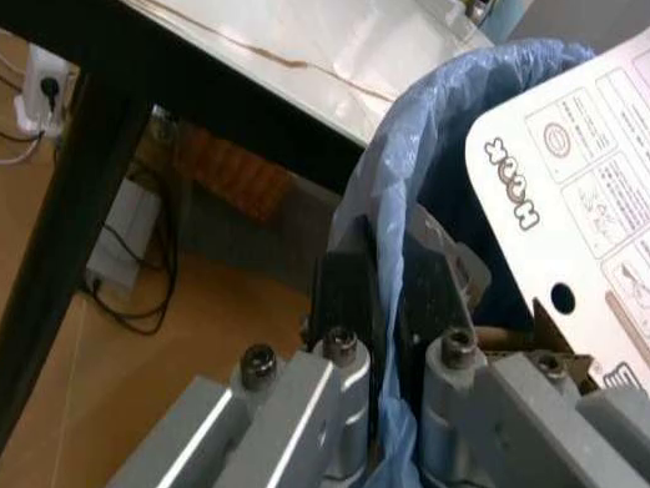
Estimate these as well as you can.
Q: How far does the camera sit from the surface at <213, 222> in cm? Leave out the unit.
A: 116.7
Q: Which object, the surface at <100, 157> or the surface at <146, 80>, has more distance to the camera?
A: surface at <100, 157>
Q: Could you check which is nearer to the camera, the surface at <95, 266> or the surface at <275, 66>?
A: surface at <275, 66>
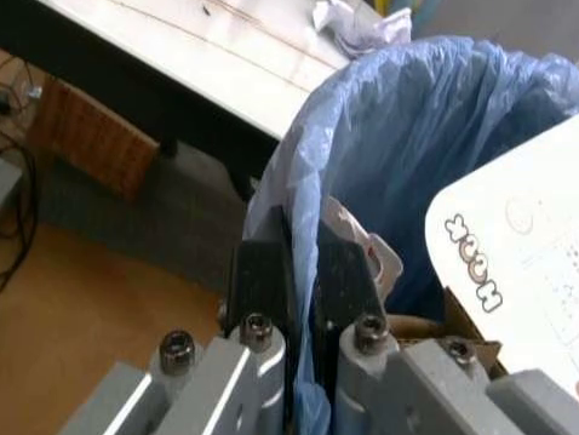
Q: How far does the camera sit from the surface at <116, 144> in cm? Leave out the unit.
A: 103.2
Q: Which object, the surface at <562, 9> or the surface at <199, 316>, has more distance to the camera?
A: surface at <562, 9>
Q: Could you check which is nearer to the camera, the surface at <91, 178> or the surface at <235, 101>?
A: surface at <235, 101>
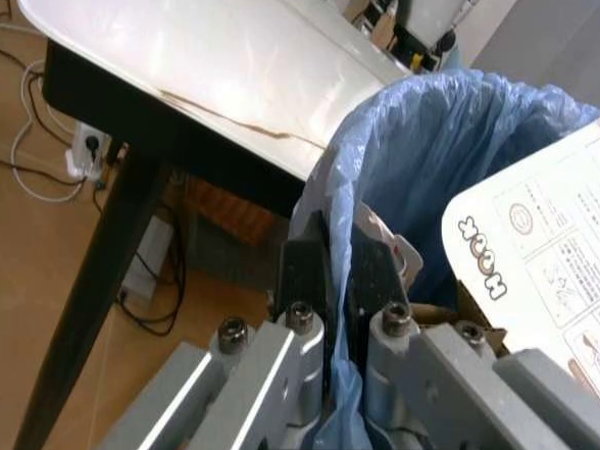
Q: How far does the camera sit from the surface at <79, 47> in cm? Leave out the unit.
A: 22.3
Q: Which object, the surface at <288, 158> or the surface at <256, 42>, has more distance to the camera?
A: surface at <256, 42>
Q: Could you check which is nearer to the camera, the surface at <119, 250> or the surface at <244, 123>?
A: surface at <244, 123>
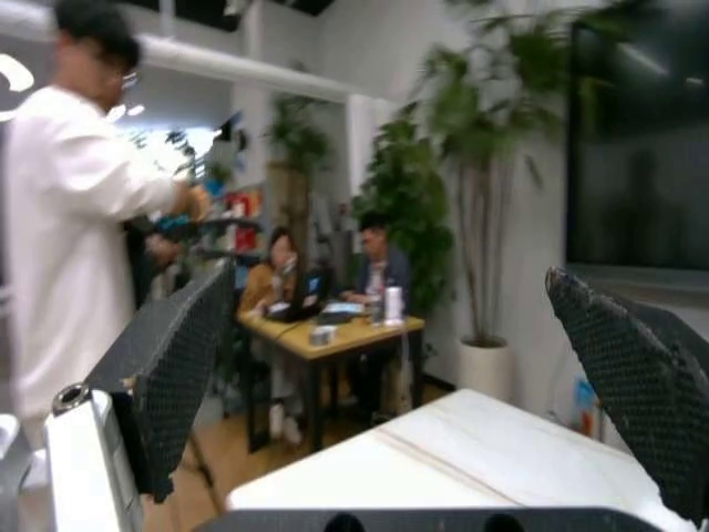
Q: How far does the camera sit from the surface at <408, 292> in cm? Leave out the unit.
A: 253.6
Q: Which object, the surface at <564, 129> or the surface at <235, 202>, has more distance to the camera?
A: surface at <235, 202>
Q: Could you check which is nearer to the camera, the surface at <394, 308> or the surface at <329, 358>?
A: surface at <329, 358>
